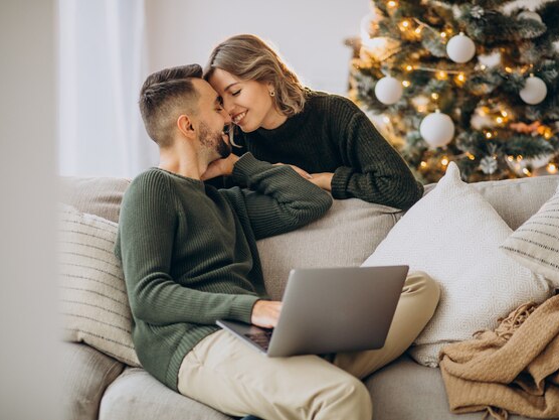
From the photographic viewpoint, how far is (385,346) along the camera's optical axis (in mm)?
1504

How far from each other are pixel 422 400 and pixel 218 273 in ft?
1.80

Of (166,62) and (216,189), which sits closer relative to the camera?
(216,189)

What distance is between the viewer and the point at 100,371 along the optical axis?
1497 millimetres

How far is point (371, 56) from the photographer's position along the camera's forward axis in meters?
3.39

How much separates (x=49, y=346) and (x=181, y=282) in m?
1.01

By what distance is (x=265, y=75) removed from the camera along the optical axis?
2.08 meters

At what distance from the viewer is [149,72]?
13.4 feet

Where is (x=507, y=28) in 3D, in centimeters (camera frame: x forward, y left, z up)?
(312, -105, 84)

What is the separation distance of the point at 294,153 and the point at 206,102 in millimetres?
406

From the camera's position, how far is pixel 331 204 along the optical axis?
1944 mm

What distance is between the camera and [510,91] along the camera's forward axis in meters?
3.19

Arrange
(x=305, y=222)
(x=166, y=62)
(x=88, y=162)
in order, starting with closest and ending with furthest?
(x=305, y=222)
(x=88, y=162)
(x=166, y=62)

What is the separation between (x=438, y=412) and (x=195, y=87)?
105 cm

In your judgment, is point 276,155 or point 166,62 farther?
point 166,62

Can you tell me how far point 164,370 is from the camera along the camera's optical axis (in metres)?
1.45

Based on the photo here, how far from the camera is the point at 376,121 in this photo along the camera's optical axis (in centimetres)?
419

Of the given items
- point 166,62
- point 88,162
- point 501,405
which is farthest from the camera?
point 166,62

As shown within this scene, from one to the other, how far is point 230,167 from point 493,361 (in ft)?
3.19

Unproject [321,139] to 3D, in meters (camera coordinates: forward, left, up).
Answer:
(2.11, -0.13, 0.22)

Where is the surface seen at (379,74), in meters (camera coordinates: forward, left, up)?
(3.36, -0.50, 0.67)

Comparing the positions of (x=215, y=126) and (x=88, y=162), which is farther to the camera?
(x=88, y=162)

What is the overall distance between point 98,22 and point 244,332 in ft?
8.57
